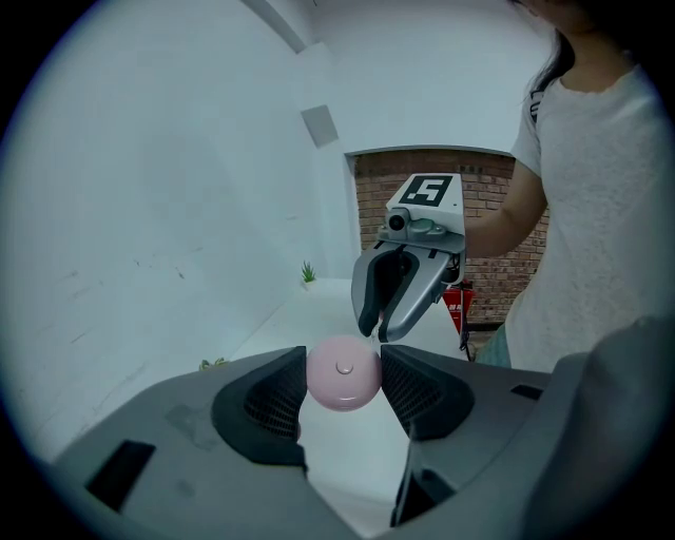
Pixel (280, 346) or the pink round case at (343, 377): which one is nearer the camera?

The pink round case at (343, 377)

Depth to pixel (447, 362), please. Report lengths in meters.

0.054 meters

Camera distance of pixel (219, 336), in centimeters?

33.1 centimeters

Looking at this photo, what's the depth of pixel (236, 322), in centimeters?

38.7 centimeters

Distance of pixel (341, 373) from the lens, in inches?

3.2 inches

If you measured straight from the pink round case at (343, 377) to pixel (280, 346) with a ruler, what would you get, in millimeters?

390 millimeters

